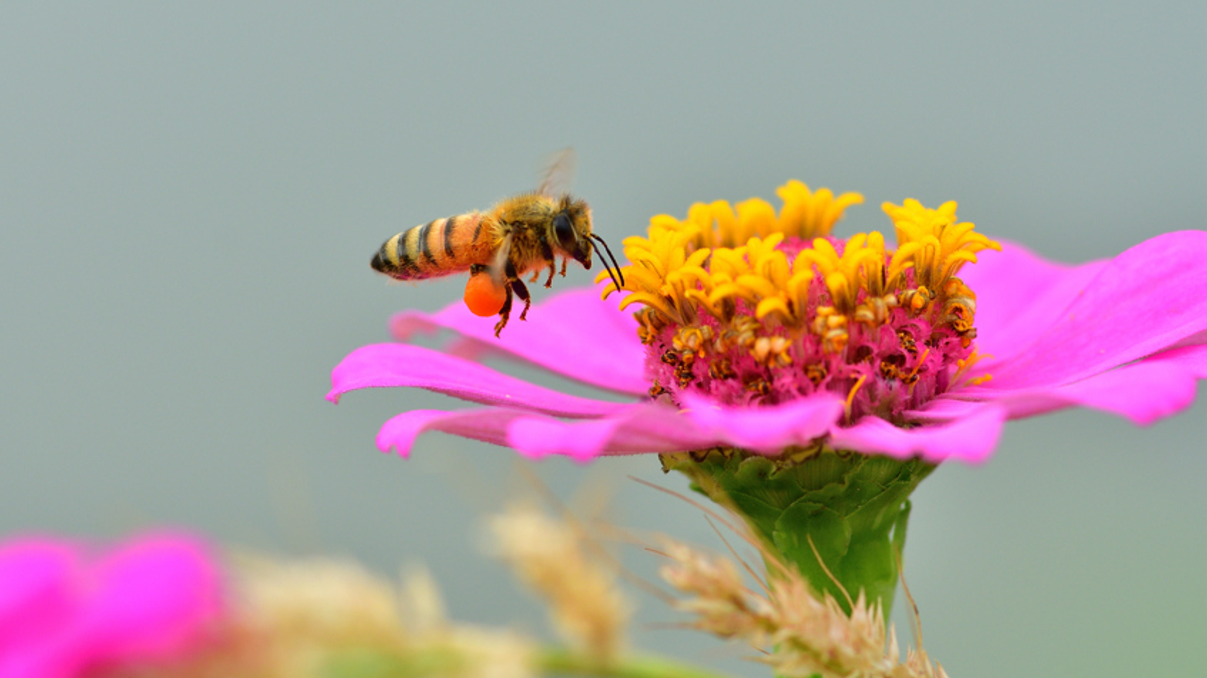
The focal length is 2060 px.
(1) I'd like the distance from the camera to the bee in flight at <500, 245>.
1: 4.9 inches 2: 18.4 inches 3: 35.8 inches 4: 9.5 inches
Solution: 1
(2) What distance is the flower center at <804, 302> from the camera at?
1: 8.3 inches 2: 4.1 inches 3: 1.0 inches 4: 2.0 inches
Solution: 2
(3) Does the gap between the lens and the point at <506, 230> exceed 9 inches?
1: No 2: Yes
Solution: 1
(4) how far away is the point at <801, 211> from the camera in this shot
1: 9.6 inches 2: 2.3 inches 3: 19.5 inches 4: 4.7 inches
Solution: 4
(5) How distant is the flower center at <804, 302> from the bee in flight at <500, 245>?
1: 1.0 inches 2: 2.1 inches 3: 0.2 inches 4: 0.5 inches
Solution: 1
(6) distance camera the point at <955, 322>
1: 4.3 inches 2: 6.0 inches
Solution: 1
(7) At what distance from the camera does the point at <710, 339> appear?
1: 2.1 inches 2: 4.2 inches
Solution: 2
